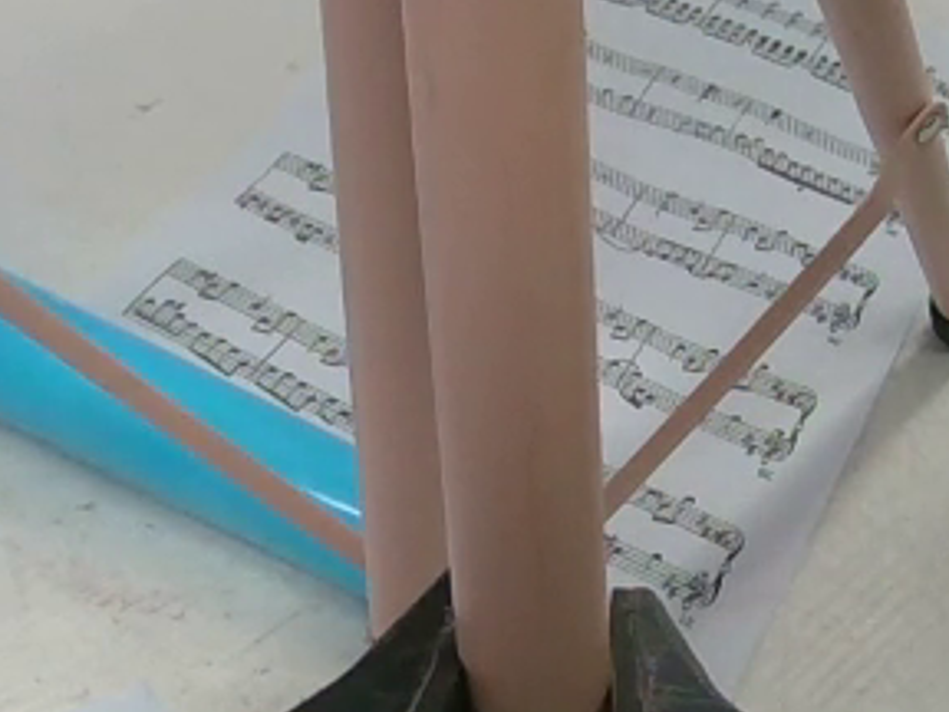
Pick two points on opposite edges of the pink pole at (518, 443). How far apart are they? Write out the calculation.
Real size: about 1.3 cm
Endpoints: (444, 448), (599, 439)
Size in the image = sqrt((599 - 444)^2 + (448 - 439)^2) = 155 px
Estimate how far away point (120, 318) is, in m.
0.359
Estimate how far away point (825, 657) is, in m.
0.324
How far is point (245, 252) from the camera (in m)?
0.380
